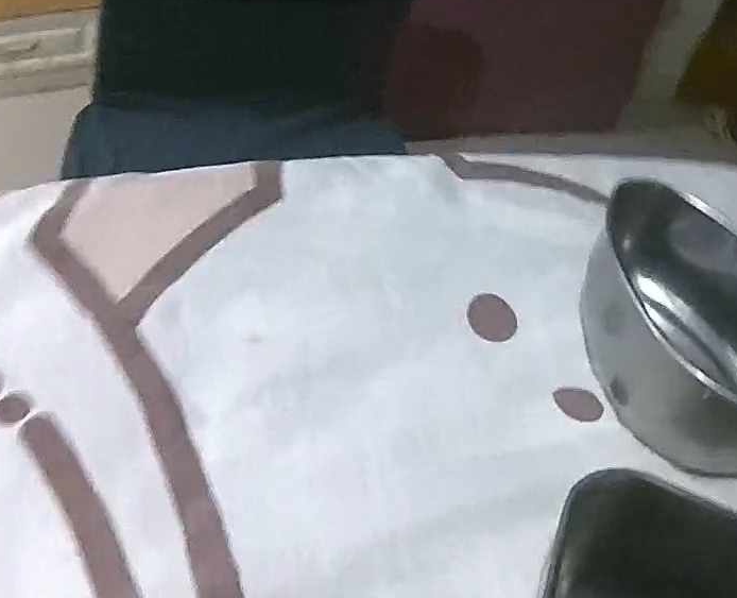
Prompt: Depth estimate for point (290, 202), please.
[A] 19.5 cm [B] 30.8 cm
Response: B

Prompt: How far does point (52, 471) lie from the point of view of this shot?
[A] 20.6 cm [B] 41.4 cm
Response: A

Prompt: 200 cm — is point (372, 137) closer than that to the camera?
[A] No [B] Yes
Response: B

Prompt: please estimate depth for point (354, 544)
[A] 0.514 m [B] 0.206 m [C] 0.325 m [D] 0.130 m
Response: B

